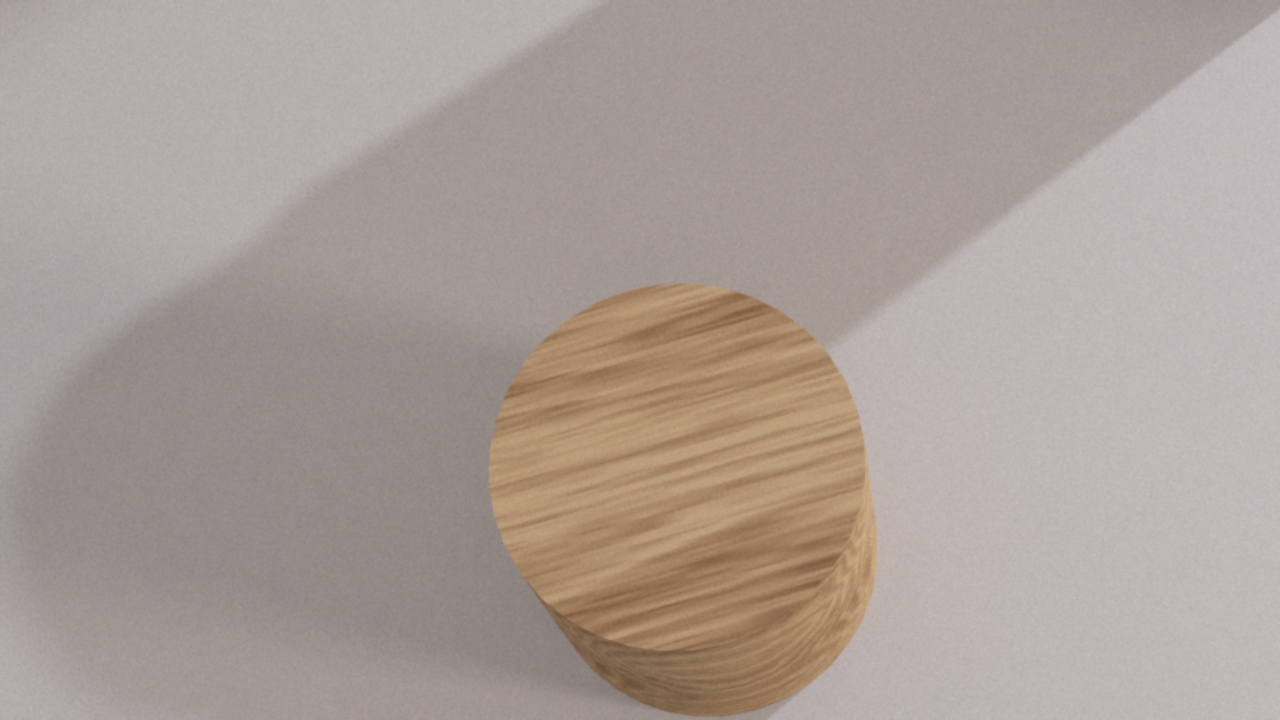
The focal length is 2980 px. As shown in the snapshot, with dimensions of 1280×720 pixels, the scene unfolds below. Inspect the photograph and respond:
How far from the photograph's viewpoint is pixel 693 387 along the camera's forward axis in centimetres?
40.2

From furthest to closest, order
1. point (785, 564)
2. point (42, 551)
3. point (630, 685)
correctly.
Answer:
point (42, 551) → point (630, 685) → point (785, 564)

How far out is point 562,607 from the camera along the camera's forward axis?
395 mm

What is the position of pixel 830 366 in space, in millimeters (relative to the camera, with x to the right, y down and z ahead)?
(26, 1, 400)

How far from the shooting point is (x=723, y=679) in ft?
1.36

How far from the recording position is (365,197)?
47.3 centimetres

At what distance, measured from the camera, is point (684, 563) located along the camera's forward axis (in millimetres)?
395

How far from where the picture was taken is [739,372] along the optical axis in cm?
40.1

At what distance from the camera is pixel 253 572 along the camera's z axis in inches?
18.04

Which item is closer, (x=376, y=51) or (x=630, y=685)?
(x=630, y=685)

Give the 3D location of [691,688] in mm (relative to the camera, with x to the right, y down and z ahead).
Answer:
(7, 46, 421)

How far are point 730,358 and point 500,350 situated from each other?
7.0 cm

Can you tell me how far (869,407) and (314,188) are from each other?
0.10m

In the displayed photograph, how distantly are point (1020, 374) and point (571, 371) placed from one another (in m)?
0.08

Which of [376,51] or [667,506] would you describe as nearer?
[667,506]

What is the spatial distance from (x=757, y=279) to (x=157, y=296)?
0.10 meters

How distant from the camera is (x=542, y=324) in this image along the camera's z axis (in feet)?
1.52

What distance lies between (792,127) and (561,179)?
37 millimetres

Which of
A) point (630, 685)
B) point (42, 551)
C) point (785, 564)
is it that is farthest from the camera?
point (42, 551)

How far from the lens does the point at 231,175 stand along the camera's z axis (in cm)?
47.7

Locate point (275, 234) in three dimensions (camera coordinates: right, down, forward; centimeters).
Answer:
(-5.8, -2.0, 47.3)

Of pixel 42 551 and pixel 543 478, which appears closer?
pixel 543 478

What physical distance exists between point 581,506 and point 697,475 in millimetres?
16
